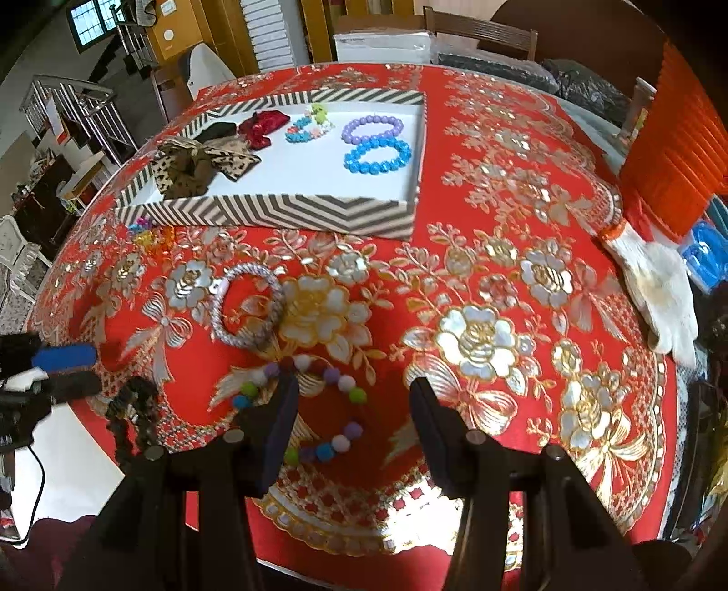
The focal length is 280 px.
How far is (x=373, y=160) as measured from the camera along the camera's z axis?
0.775 ft

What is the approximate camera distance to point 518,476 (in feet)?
0.198

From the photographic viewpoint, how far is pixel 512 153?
0.239 meters

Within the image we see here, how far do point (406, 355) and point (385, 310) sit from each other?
3.1cm

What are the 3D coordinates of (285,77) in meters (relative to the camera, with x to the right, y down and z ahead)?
(-0.150, -0.529, 0.450)

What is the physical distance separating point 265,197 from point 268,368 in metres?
0.114

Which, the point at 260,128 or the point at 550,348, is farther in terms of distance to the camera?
the point at 260,128

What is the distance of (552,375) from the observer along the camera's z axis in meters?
0.136

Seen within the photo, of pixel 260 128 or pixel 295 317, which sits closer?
pixel 295 317

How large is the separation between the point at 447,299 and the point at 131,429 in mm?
242

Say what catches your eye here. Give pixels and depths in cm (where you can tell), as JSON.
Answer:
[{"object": "mixed bead bracelet", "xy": [310, 125]}, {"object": "blue bead bracelet", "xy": [378, 155]}, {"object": "red bow", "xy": [264, 127], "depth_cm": 28.3}, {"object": "striped tray", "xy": [291, 212], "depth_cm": 18.4}, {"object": "white glove", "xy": [655, 282]}, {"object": "lilac braided hair tie", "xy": [248, 305]}]

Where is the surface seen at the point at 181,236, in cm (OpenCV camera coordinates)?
(-16.2, -7.1, 22.4)

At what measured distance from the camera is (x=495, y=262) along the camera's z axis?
17.6 centimetres

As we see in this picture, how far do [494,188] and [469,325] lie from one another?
0.144 meters

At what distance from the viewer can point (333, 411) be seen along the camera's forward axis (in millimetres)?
144

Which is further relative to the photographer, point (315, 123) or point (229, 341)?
point (315, 123)

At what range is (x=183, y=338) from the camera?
17.4 centimetres

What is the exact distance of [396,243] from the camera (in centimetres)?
19.0
